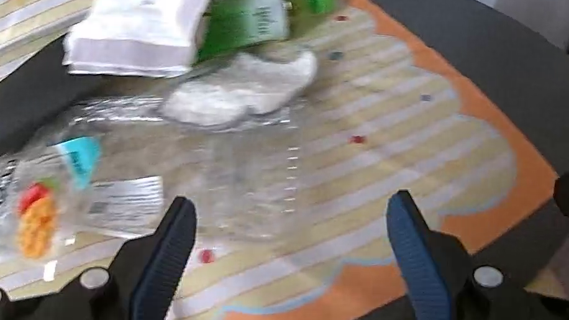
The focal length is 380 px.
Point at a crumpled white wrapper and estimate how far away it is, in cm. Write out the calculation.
Location: (240, 88)
Edge pixels: (163, 114), (317, 62)
Apparent size = √((317 − 163)² + (114 − 62)²) = 163 px
True size ≈ 13.6 cm
Distance from the camera = focal length × true size / apparent size = 380 × 13.6 / 163 = 31.7 cm
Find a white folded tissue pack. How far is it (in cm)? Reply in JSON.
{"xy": [152, 10], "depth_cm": 32.4}
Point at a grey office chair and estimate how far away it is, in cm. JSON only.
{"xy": [497, 38], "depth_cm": 36.5}
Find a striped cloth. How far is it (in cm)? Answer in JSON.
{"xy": [354, 176], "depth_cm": 26.5}
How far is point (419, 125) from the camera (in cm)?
29.6
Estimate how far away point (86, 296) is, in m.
0.066
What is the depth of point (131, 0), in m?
0.328
